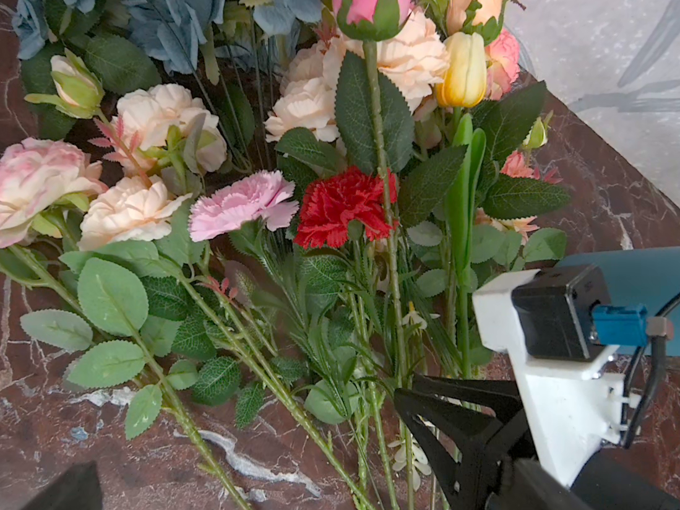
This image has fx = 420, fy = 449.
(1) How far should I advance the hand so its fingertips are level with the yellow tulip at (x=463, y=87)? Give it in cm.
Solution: 22.2 centimeters
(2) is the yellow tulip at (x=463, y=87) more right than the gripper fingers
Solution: Yes
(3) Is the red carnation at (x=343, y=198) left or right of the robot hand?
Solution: Right
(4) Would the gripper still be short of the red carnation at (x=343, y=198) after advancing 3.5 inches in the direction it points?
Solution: Yes
